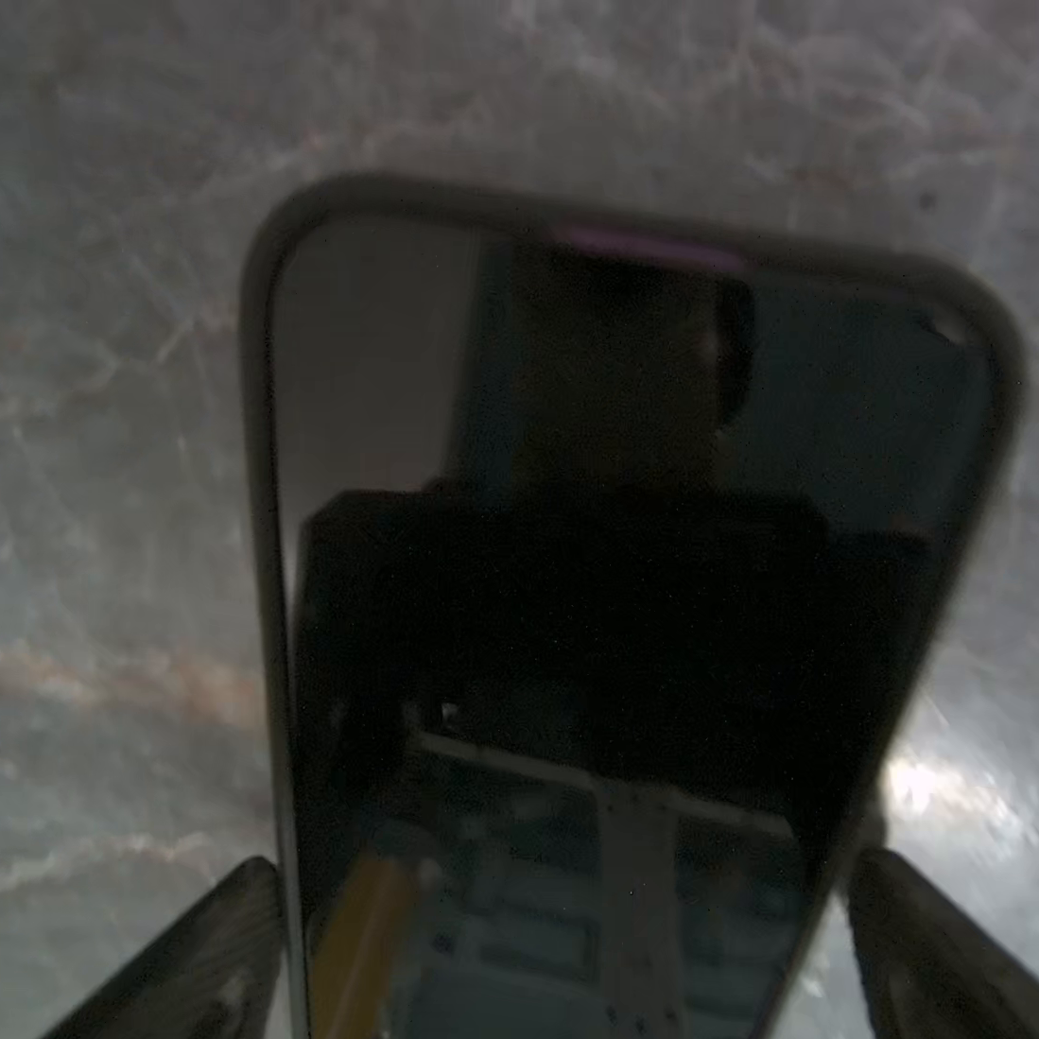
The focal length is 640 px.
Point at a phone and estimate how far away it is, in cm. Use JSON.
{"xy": [625, 450], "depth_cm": 7.2}
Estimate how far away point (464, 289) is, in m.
0.067
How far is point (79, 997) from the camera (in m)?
0.116
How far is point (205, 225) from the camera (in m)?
0.067
